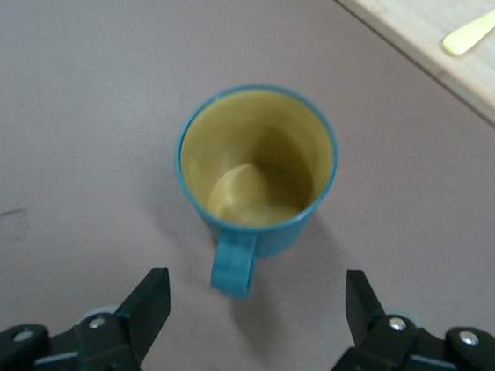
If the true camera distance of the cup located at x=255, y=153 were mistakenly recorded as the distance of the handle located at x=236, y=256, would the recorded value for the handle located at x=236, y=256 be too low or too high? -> too high
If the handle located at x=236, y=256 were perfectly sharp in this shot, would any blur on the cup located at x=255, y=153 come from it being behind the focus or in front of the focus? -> behind the focus
